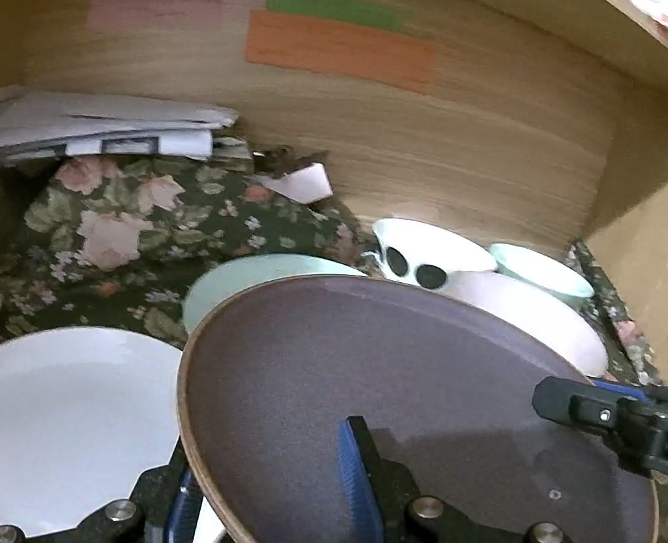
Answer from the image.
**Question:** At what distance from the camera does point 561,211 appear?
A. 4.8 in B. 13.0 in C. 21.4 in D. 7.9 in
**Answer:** C

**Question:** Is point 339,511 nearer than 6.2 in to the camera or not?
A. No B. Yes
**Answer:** B

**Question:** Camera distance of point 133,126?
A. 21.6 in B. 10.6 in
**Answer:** B

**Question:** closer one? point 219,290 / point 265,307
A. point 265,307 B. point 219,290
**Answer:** A

